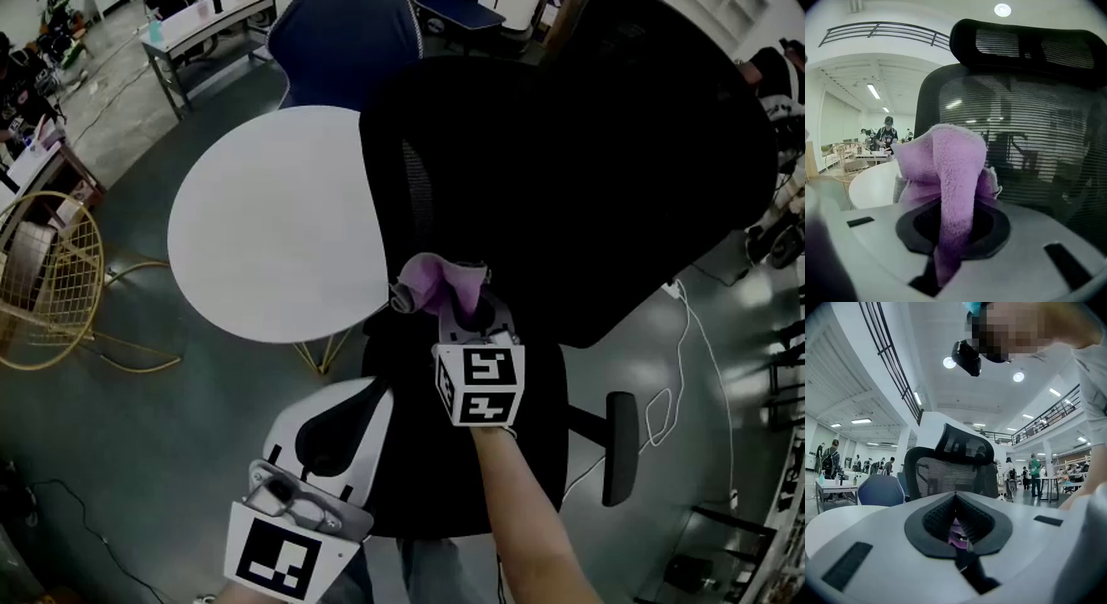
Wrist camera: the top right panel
What distance is pixel (888, 101) from the camera at? (in m) Answer: 3.16 m
Taking depth into account, what's the distance between pixel (888, 101) and pixel (901, 92)? (in m) Answer: 1.27 m
Work out how far pixel (886, 155) is from the camera's viewpoint. (in m) Answer: 1.17 m
Estimate depth: pixel (918, 72). (in m) Answer: 1.68 m
